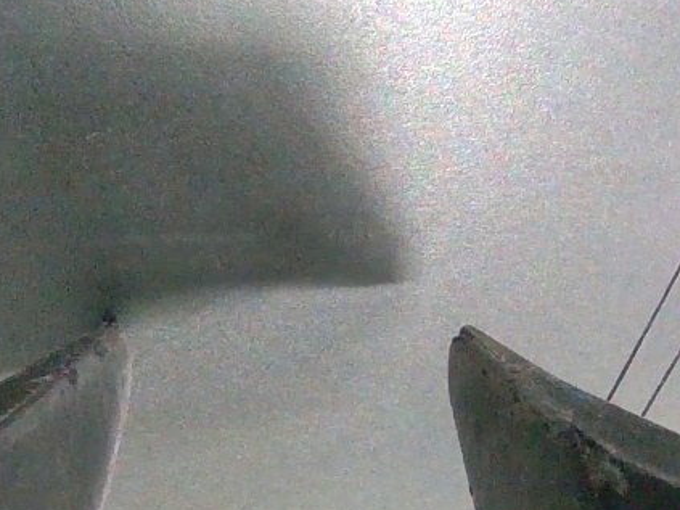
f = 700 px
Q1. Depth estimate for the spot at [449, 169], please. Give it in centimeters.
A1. 14.8 centimeters

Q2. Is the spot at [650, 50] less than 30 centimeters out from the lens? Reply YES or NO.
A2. YES

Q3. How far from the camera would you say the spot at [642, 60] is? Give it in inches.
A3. 5.8 inches

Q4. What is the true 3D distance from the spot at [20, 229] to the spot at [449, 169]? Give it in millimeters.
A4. 86 millimeters

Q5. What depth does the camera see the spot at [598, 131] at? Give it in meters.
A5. 0.155 meters

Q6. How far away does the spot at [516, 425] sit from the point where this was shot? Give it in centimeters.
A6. 10.6 centimeters

